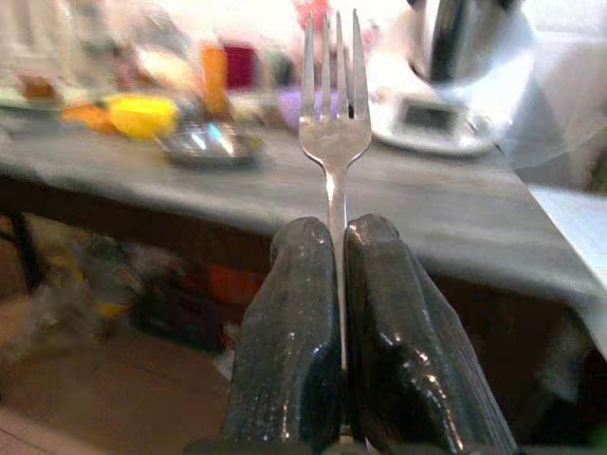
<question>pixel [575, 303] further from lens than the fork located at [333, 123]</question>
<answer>yes</answer>
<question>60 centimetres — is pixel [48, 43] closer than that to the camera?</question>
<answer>no</answer>
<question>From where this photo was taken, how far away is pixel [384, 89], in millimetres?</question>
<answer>752</answer>
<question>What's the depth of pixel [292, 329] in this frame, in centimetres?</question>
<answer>5.9</answer>
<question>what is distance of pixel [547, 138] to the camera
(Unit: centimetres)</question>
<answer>92.1</answer>
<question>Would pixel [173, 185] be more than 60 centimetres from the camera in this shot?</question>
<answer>no</answer>
